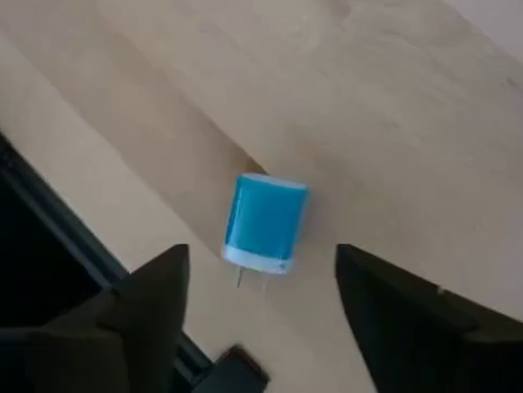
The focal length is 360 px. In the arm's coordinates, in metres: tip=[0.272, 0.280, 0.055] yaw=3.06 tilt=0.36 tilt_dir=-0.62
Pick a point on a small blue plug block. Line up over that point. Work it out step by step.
Small blue plug block: at (264, 222)
Going straight down, the gripper lands at: (280, 232)
Gap right in the picture ≈ -0.005 m
Gap up in the picture ≈ 0.004 m
Picture right, in the arm's axes = (cos(yaw), sin(yaw)) = (cos(3.06), sin(3.06)) = (-0.997, 0.082)
Picture up, in the arm's axes = (-sin(yaw), cos(yaw)) = (-0.082, -0.997)
Move = gap right · picture right + gap up · picture up = -0.005 · (-0.997, 0.082) + 0.004 · (-0.082, -0.997) = (0.005, -0.004) m
Target = tip + move = (0.272, 0.280) + (0.005, -0.004) = (0.277, 0.276) m
Length of the move = √(0.005² + (-0.004)²) = 0.006 m
Already lined up (within 0.02 m)? 0.006 < 0.02, so yes
